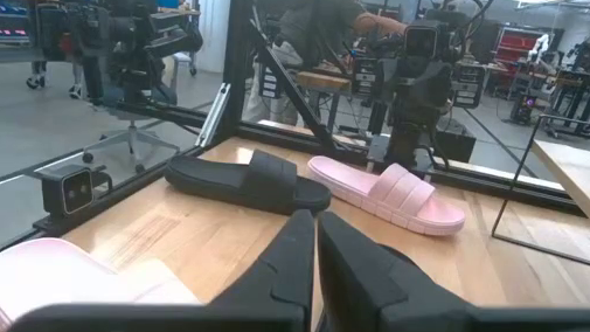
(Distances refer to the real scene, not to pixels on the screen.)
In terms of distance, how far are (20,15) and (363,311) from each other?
423.4 centimetres

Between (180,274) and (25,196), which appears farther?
(25,196)

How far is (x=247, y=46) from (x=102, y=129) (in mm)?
2669

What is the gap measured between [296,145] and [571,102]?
4.580 metres

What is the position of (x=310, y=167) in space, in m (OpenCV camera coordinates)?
(0.023, 0.003, 0.614)

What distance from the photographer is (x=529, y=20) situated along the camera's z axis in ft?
13.593

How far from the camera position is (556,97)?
4252 mm

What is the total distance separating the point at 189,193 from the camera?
0.524 m

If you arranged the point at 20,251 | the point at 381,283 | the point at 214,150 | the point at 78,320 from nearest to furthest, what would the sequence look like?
the point at 78,320, the point at 381,283, the point at 20,251, the point at 214,150

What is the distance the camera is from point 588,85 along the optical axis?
4137 millimetres

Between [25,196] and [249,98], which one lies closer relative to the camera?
[249,98]

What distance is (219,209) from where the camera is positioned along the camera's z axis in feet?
1.629

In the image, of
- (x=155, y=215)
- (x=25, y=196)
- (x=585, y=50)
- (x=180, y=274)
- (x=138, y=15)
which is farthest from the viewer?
(x=585, y=50)

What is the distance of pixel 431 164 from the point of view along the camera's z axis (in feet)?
2.434

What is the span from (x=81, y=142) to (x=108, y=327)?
119.54 inches

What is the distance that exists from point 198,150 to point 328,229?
0.627 m

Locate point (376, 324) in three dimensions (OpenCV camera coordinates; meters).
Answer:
(0.014, 0.027, 0.065)

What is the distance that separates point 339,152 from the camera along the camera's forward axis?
2.490 ft

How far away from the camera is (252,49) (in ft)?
2.498

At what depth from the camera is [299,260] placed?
0.244 feet

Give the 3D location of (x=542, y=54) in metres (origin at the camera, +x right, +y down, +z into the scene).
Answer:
(2.618, -1.180, 4.184)

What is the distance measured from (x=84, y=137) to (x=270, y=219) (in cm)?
275.1

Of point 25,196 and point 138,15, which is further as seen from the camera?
point 25,196
